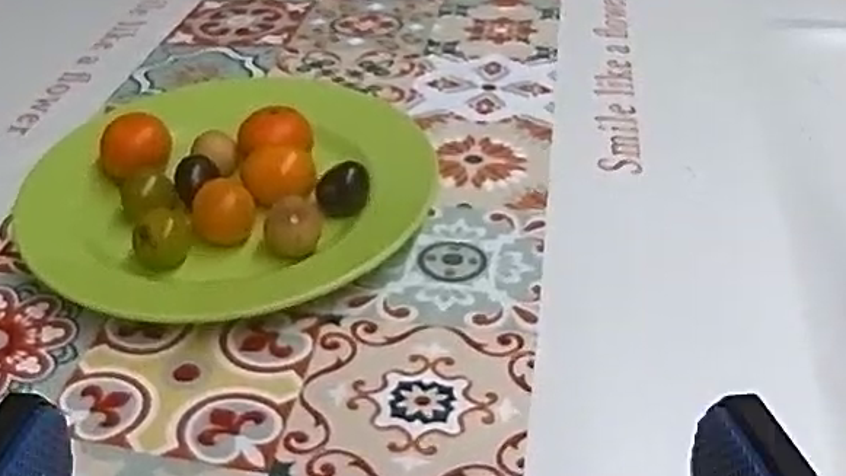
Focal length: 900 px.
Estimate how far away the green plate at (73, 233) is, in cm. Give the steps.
Physical size ≈ 21.8 cm
Edges: (17, 249), (432, 151)
Size in the image = √((432 − 17)² + (249 − 151)²) = 426 px
Distance = focal length × physical size ÷ size in the image = 900 × 21.8 ÷ 426 = 46.1 cm
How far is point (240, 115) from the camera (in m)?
0.53
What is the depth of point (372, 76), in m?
0.59
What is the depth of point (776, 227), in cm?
43.2
